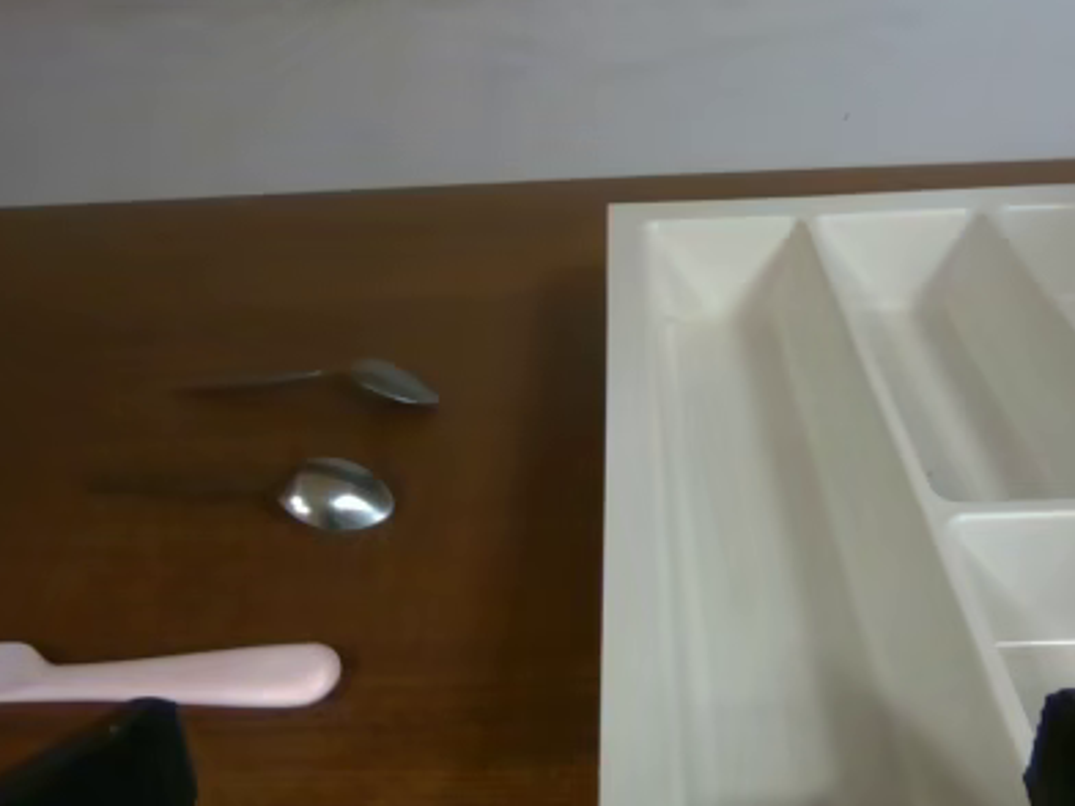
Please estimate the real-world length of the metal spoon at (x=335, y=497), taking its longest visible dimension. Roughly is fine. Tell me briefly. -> Approximately 4 cm.
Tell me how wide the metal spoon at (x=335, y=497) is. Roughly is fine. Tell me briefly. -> Roughly 3 cm.
